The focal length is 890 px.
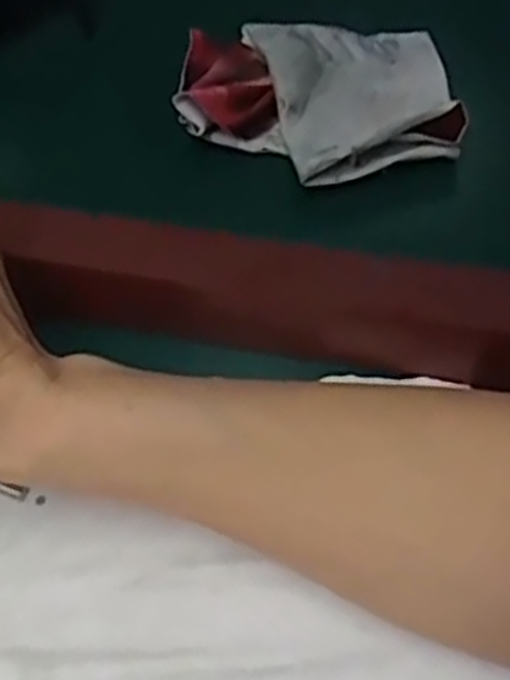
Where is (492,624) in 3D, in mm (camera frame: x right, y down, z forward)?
(68, 80, 257)

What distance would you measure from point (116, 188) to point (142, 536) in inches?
11.17

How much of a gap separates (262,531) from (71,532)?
2.86 inches

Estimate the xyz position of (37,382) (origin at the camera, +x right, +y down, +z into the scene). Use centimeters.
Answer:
(-6.5, 1.2, 27.0)

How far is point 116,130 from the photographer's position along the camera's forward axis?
50.9 centimetres

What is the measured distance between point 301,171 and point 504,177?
92 mm

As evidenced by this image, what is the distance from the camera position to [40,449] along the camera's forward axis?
26.9 centimetres

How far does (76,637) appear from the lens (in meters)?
0.28

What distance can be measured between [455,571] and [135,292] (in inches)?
5.97

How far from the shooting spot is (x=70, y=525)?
305mm

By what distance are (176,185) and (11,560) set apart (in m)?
0.28

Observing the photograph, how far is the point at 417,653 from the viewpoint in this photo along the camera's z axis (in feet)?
0.89

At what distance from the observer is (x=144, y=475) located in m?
0.27

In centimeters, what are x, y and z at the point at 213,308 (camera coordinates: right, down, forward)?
(-1.5, -1.2, 33.4)

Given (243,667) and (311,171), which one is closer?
(243,667)

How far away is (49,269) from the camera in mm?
324

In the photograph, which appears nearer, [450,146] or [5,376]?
[5,376]

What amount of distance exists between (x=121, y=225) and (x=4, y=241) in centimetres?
4.2

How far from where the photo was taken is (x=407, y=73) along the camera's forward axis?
416 mm

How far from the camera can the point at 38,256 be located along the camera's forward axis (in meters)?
0.32
